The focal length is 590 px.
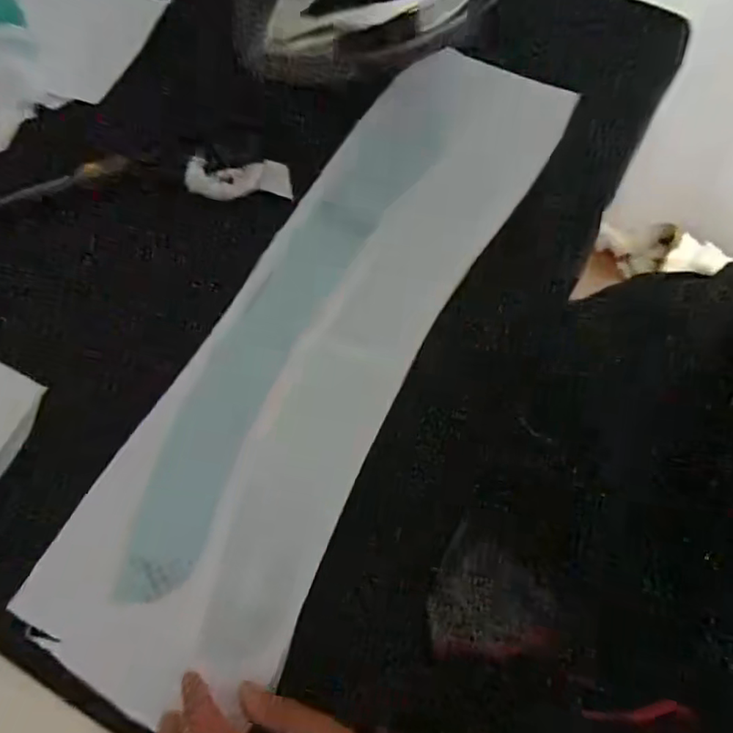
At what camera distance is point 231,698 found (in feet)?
1.02

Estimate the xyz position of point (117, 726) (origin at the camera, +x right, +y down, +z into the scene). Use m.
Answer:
(-0.139, 0.201, 0.328)

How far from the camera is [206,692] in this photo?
1.026 ft

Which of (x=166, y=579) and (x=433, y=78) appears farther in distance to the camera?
(x=433, y=78)

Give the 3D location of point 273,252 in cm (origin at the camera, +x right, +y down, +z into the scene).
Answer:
(-6.9, -8.5, 43.8)

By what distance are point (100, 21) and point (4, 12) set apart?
76mm

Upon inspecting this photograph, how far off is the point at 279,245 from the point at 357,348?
108 millimetres

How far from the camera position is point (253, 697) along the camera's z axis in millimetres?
314

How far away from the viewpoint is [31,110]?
0.49 metres

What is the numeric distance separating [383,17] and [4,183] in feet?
1.06

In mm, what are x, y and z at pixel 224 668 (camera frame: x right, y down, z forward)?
(-79, 167, 324)

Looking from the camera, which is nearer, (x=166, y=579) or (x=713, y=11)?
(x=166, y=579)

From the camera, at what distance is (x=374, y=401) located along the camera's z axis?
0.39 m

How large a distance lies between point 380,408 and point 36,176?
0.34m

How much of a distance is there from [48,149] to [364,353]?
1.075 feet

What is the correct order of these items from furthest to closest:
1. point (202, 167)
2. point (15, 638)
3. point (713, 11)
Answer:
point (713, 11) → point (202, 167) → point (15, 638)

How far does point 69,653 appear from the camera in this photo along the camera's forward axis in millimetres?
336

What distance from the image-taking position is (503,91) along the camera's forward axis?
1.665 ft

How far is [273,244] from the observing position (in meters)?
0.44

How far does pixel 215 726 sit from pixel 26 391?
0.24 meters

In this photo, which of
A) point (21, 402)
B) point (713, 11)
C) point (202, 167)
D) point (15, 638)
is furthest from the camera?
point (713, 11)

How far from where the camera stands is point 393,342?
15.75 inches

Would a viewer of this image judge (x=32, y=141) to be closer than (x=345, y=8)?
No
